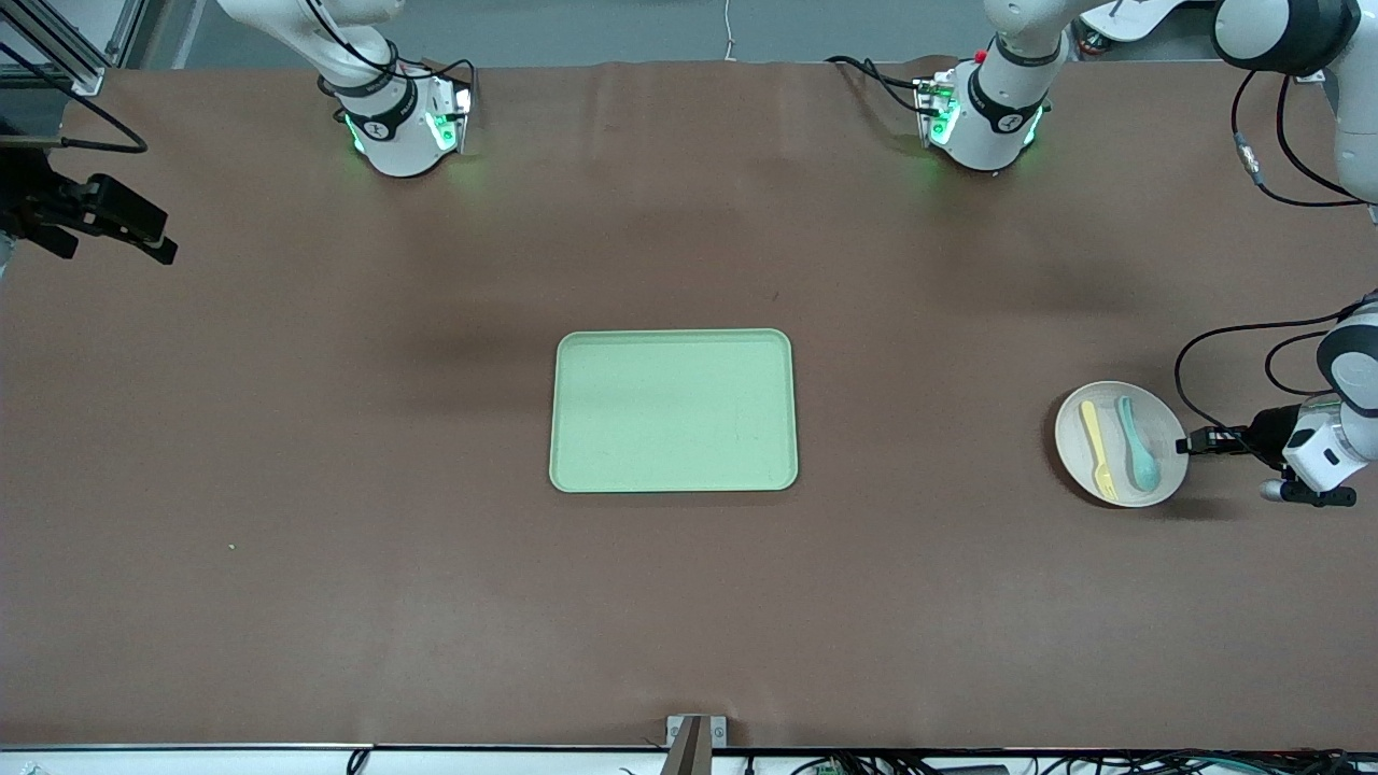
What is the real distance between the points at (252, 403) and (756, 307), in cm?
84.0
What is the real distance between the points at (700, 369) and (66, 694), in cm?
101.7
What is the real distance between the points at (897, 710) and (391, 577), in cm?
74.7
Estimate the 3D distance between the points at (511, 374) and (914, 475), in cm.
66.1
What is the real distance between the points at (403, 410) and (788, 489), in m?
0.628
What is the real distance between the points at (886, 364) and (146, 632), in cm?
118.0
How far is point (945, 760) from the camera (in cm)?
95.5
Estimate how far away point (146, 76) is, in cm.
139.4
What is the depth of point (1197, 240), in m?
1.228
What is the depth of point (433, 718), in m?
0.980
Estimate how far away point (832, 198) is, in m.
1.272
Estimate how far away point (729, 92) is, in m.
1.348
